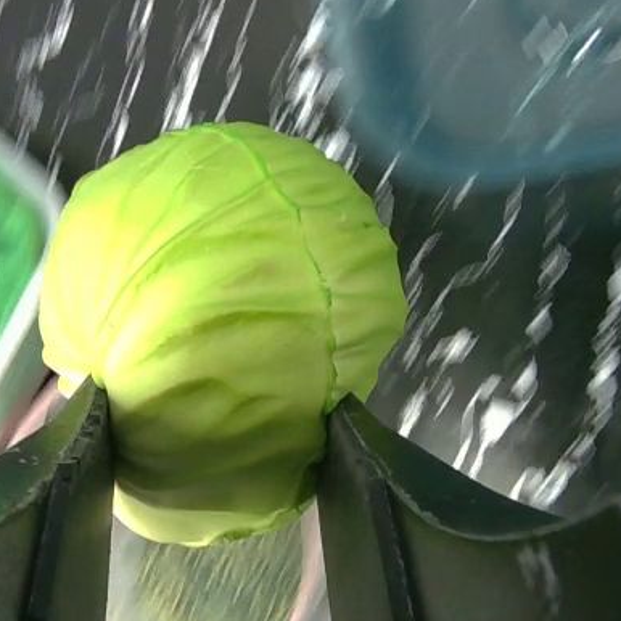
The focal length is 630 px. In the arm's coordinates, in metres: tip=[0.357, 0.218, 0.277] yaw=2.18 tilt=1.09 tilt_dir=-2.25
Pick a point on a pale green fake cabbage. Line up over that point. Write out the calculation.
Pale green fake cabbage: at (221, 287)
Where the gripper would land: (222, 388)
Gap right in the picture ≈ 0.012 m
Gap up in the picture ≈ 0.020 m
Picture right, in the arm's axes = (cos(yaw), sin(yaw)) = (cos(2.18), sin(2.18)) = (-0.572, 0.820)
Picture up, in the arm's axes = (-sin(yaw), cos(yaw)) = (-0.820, -0.572)
Move = gap right * picture right + gap up * picture up = 0.012 * (-0.572, 0.820) + 0.020 * (-0.820, -0.572) = (-0.023, -0.002) m
New position = tip + move = (0.357, 0.218) + (-0.023, -0.002) = (0.334, 0.216) m
Distance to move = sqrt((-0.023)^2 + (-0.002)^2) = 0.023 m
Lined up before moving (within 0.02 m)? 0.023 >= 0.02, so no
